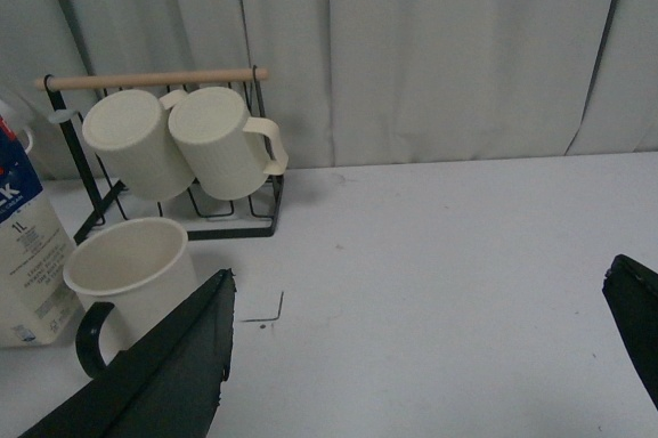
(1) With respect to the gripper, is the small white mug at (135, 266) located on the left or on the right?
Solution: left
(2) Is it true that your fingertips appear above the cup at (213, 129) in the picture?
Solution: no
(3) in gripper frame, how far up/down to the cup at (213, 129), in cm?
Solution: 11.0 centimetres down
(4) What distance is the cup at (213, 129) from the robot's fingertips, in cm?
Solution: approx. 36.1 centimetres
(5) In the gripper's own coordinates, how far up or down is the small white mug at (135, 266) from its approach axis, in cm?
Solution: 21.6 centimetres down
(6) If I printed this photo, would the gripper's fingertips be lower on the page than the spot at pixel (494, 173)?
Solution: yes
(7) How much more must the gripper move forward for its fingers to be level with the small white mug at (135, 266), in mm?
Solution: approx. 240 millimetres
